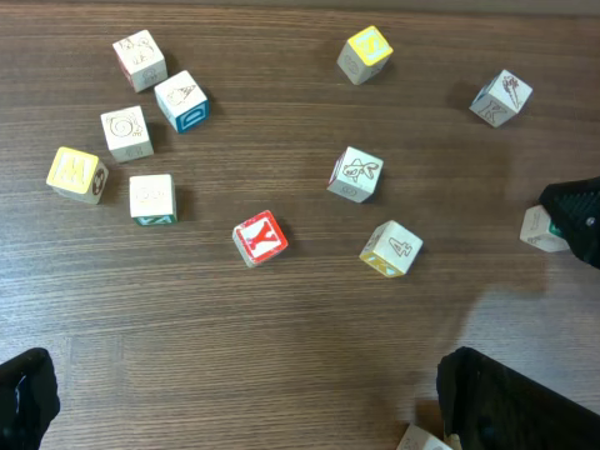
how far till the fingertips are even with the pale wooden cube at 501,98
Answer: 28.0 cm
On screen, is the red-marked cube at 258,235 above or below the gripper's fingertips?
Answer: Above
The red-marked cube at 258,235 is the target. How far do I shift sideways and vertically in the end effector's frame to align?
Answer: 0.3 cm to the right and 6.2 cm down
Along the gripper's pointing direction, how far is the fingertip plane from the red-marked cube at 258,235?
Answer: 18.8 cm
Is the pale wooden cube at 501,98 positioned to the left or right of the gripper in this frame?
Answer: Right
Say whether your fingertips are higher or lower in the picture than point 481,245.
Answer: Lower
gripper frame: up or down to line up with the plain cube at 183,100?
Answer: Up
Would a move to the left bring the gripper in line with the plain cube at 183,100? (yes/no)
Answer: Yes
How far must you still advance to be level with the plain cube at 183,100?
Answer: 24.9 cm
